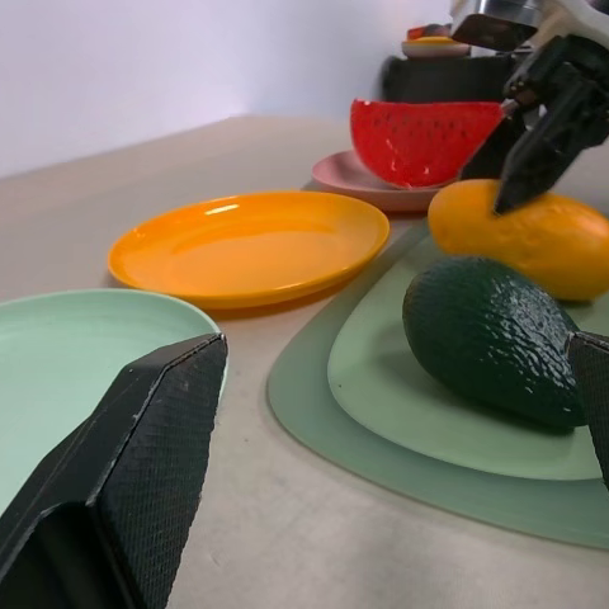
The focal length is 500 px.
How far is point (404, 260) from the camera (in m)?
0.335
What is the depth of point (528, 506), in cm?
16.8
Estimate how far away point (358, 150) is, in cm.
49.5
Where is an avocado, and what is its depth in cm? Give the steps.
Location: (485, 330)
Edges: (475, 401), (530, 282)
Size in pixels = √((530 − 475)² + (401 − 282)²) = 131 px
Real size ≈ 5.1 cm
Depth = focal length × real size ÷ size in pixels = 500 × 5.1 ÷ 131 = 19.5 cm
